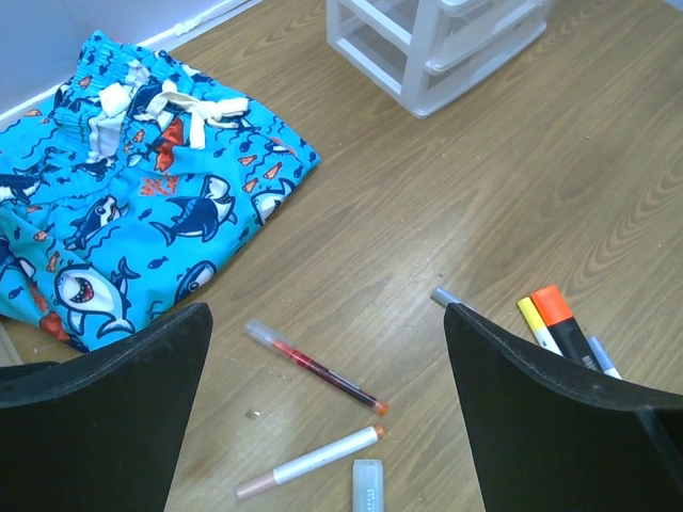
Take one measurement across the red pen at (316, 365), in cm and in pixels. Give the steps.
Physical size ≈ 14.3 cm
Endpoints: (246, 323), (388, 409)
Size in pixels = √((388 − 246)² + (409 − 323)²) = 166 px
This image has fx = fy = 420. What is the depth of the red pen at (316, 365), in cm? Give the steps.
Distance = focal length × physical size / size in pixels = 420 × 14.3 / 166 = 36.2 cm
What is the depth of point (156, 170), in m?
0.40
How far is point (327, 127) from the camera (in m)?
0.47
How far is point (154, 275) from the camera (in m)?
0.36
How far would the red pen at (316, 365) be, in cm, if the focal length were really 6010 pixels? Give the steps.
Distance = focal length × physical size / size in pixels = 6010 × 14.3 / 166 = 517.7 cm
